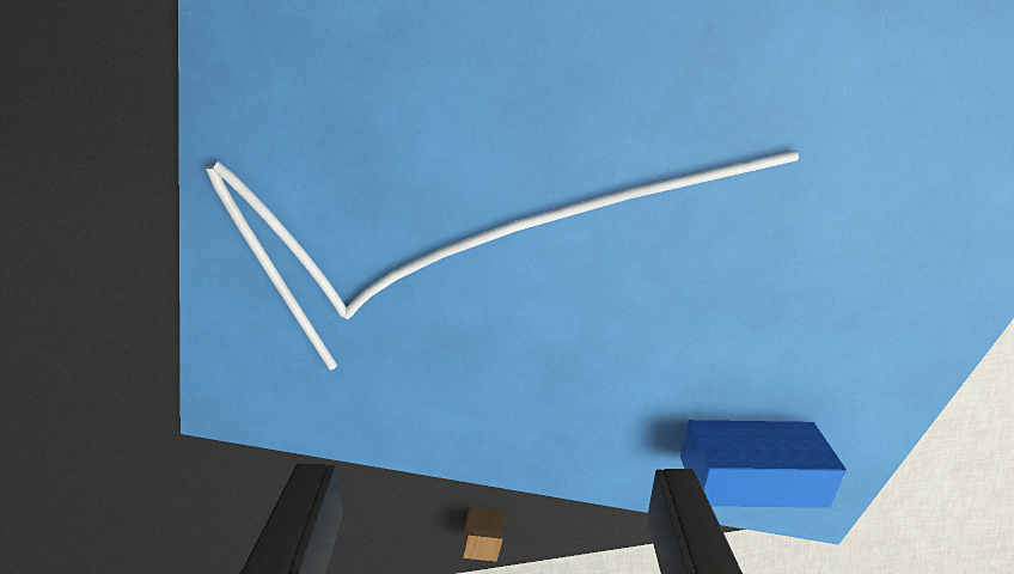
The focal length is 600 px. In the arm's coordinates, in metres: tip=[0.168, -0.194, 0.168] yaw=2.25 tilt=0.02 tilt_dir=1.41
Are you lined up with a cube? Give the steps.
Cube: pixel (483, 535)
Spot straight below the gripper: (494, 173)
Offset right in the picture: about -0.007 m
Offset up in the picture: about -0.297 m
Picture right, in the arm's axes = (cos(yaw), sin(yaw)) = (cos(2.25), sin(2.25)) = (-0.628, 0.778)
Picture up, in the arm's axes = (-sin(yaw), cos(yaw)) = (-0.778, -0.628)
Move = offset right * picture right + offset up * picture up = -0.007 * (-0.628, 0.778) + (-0.297) * (-0.778, -0.628) = (0.235, 0.181) m
Goal = tip + move = (0.168, -0.194) + (0.235, 0.181) = (0.403, -0.013) m
Length of the move = sqrt(0.235^2 + 0.181^2) = 0.297 m
Lined up (within 0.02 m)? 0.297 >= 0.02, so no
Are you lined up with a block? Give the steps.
Block: pixel (762, 463)
Spot straight below the gripper: (494, 173)
Offset right in the picture: about 0.191 m
Offset up in the picture: about -0.195 m
Picture right, in the arm's axes = (cos(yaw), sin(yaw)) = (cos(2.25), sin(2.25)) = (-0.628, 0.778)
Picture up, in the arm's axes = (-sin(yaw), cos(yaw)) = (-0.778, -0.628)
Move = offset right * picture right + offset up * picture up = 0.191 * (-0.628, 0.778) + (-0.195) * (-0.778, -0.628) = (0.032, 0.271) m
Goal = tip + move = (0.168, -0.194) + (0.032, 0.271) = (0.200, 0.077) m
Length of the move = sqrt(0.032^2 + 0.271^2) = 0.273 m
Lined up (within 0.02 m)? 0.273 >= 0.02, so no
